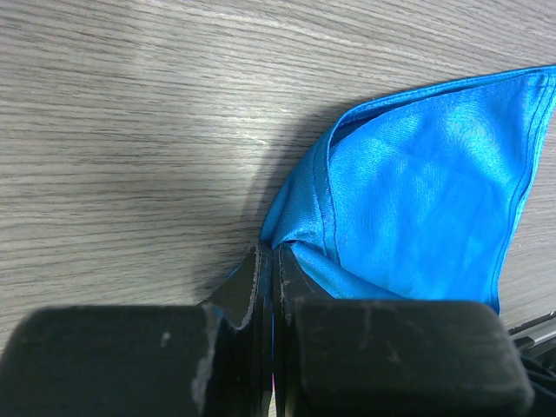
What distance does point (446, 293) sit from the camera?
248mm

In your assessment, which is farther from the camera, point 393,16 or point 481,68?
point 481,68

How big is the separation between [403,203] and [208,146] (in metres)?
0.118

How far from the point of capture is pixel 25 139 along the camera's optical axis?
0.099m

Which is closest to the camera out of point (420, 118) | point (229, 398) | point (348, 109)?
point (229, 398)

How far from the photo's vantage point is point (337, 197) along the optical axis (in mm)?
164

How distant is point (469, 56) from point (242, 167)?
12.8 centimetres

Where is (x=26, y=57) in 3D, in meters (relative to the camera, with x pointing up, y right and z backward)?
(0.042, -0.069, -0.092)

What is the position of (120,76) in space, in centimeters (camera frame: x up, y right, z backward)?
(4.1, -4.9, -10.4)

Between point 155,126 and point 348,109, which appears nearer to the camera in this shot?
point 155,126

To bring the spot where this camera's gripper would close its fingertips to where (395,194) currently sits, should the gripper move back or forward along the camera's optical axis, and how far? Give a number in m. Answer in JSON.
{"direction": "forward", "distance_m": 0.035}

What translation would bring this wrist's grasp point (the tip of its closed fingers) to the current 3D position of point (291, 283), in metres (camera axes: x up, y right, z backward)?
(-0.002, 0.007, 0.054)

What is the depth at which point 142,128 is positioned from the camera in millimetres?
112

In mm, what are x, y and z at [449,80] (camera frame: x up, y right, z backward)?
(65, 85, -168)

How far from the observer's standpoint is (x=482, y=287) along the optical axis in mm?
270

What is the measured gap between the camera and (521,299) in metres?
0.334

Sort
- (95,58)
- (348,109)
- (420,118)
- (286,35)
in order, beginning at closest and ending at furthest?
(95,58) → (286,35) → (348,109) → (420,118)

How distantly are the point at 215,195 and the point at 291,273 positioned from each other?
0.049 metres

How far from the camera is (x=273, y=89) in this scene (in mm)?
128

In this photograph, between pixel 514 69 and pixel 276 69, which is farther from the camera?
pixel 514 69

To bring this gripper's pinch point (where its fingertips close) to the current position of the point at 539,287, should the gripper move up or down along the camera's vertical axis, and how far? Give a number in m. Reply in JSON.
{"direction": "down", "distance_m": 0.059}

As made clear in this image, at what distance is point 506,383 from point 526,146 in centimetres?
24.3

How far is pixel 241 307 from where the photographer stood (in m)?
0.078

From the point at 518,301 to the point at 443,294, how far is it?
0.146m

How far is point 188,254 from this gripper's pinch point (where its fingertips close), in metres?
0.035

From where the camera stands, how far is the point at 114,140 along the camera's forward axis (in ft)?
0.361

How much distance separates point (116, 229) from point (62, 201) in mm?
20
